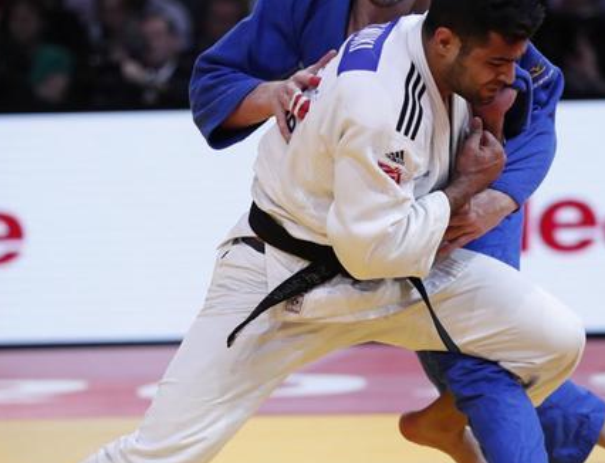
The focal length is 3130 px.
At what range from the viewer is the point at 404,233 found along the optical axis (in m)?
6.54

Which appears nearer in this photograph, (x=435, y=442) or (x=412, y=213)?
(x=412, y=213)

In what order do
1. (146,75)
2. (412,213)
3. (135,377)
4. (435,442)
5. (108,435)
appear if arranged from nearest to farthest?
(412,213) → (435,442) → (108,435) → (135,377) → (146,75)

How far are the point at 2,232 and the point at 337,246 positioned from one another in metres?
8.40

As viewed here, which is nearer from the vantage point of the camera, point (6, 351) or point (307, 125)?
point (307, 125)

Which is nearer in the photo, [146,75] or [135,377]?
[135,377]

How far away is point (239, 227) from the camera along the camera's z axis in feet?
24.8

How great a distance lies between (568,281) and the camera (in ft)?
47.1

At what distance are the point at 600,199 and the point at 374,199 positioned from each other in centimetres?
811

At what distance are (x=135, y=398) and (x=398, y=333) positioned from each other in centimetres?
534

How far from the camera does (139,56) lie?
56.3 feet

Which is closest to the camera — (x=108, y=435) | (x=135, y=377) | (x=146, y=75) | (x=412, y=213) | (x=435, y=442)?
(x=412, y=213)

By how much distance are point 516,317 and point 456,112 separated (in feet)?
1.66

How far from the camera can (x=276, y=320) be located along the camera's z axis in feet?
23.7

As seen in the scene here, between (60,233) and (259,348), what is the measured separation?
7.71 m

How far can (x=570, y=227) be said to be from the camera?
14.5 meters

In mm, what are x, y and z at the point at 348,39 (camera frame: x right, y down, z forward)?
(104, -434, 7056)

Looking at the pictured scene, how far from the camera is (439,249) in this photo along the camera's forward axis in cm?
719

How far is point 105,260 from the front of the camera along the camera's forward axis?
583 inches

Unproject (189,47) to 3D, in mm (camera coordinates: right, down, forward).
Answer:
(-674, -1098, 18656)

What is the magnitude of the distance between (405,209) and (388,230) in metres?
0.09

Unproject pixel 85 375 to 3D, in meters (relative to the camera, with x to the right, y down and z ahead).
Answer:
(-0.95, 0.63, 13.69)

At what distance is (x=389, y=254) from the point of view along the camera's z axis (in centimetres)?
653
